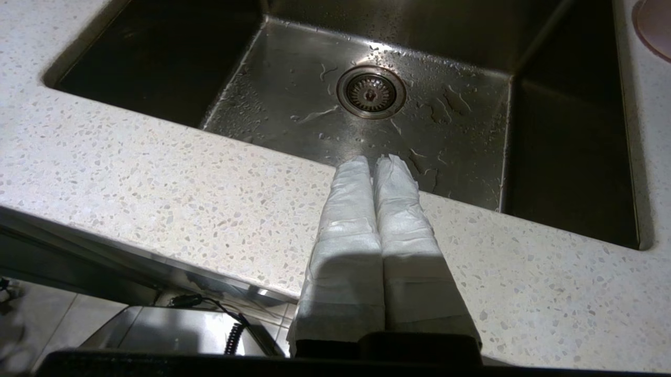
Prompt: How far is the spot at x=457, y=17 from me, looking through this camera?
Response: The camera is 55.3 cm from the spot at x=457, y=17.

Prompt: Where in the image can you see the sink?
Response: x=293, y=93

